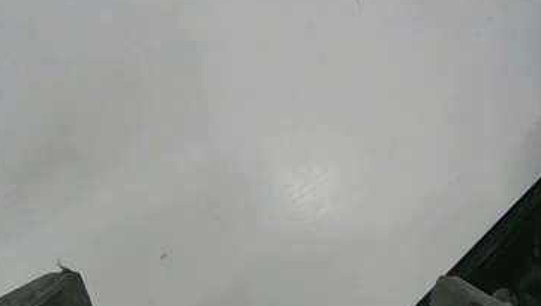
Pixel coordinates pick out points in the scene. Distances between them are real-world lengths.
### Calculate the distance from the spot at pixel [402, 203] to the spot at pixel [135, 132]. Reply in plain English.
The direct distance between the spot at pixel [402, 203] and the spot at pixel [135, 132] works out to 0.204 m.

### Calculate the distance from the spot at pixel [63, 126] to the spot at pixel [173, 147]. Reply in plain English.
The direct distance between the spot at pixel [63, 126] and the spot at pixel [173, 147] works out to 0.066 m.

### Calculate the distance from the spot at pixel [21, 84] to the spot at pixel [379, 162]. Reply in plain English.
The direct distance between the spot at pixel [21, 84] and the spot at pixel [379, 162] works out to 0.248 m.

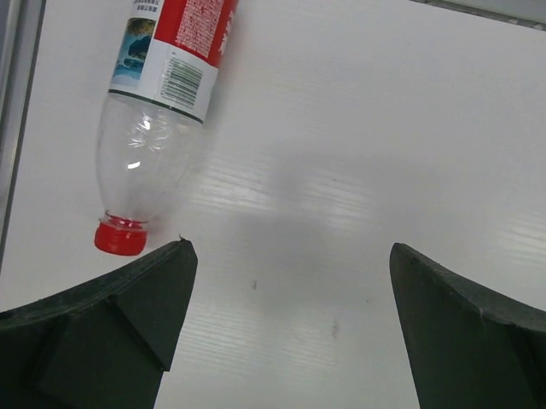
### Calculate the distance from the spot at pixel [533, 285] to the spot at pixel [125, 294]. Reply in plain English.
The direct distance between the spot at pixel [533, 285] and the spot at pixel [125, 294] works out to 0.315 m.

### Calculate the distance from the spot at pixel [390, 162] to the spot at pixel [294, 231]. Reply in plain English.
The direct distance between the spot at pixel [390, 162] and the spot at pixel [294, 231] works out to 0.093 m.

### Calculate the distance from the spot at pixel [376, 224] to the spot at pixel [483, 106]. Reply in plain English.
The direct distance between the spot at pixel [376, 224] and the spot at pixel [483, 106] works out to 0.127 m.

